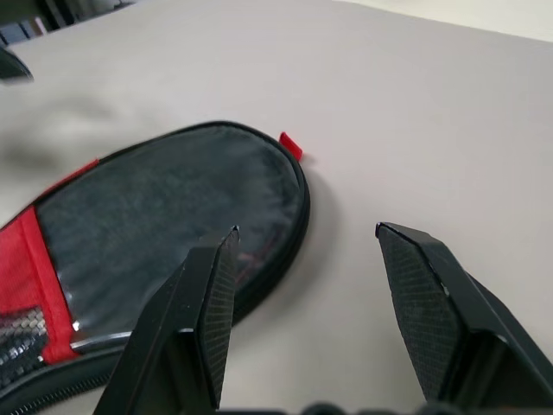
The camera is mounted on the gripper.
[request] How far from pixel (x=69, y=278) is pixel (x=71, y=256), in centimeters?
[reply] 1.7 cm
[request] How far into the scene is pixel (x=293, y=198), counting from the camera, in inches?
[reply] 8.1 in
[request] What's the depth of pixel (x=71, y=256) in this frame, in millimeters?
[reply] 203 mm
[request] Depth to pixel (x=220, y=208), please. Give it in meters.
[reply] 0.213 m
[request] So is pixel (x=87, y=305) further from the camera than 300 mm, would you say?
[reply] No
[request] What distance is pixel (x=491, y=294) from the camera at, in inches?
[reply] 2.6 in
